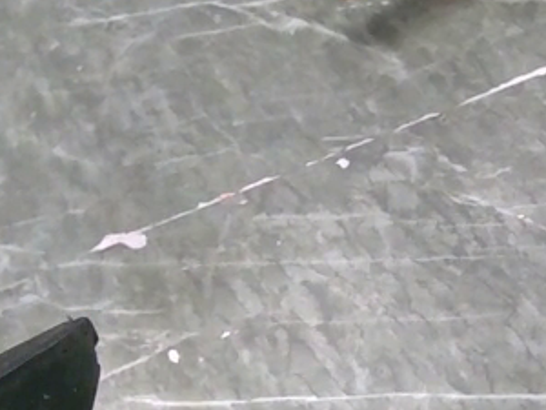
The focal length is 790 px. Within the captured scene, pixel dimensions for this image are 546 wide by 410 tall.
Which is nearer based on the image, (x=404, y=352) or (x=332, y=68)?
(x=404, y=352)

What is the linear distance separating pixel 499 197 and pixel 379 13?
16.2 centimetres

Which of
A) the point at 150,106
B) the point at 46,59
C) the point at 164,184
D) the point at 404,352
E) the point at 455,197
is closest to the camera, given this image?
the point at 404,352

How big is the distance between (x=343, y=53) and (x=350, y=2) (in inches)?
1.76

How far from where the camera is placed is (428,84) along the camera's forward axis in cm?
46.9

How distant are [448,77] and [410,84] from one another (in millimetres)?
23

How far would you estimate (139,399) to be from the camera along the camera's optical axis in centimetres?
40.4

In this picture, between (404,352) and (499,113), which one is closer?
(404,352)

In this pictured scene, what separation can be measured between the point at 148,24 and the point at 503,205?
28.4 cm

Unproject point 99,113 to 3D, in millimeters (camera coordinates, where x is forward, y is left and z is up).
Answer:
(524, 110, 58)

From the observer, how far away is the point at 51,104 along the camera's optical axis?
54.0cm

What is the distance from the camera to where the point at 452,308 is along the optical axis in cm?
38.5

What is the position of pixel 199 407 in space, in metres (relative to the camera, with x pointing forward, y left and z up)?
(0.393, 0.036, -0.100)

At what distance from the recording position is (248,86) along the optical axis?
0.505 m

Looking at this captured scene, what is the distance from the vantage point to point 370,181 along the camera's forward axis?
44.1 centimetres

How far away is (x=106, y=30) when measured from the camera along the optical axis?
1.867 feet

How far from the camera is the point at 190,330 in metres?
0.419

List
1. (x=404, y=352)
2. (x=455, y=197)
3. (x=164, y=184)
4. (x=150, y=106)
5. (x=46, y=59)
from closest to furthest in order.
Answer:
(x=404, y=352) → (x=455, y=197) → (x=164, y=184) → (x=150, y=106) → (x=46, y=59)

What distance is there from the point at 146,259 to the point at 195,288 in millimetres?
38

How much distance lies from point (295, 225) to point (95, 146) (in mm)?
150

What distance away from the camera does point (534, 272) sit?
1.263 ft

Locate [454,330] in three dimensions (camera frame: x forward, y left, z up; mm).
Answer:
(380, -89, -62)

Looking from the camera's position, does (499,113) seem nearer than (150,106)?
Yes
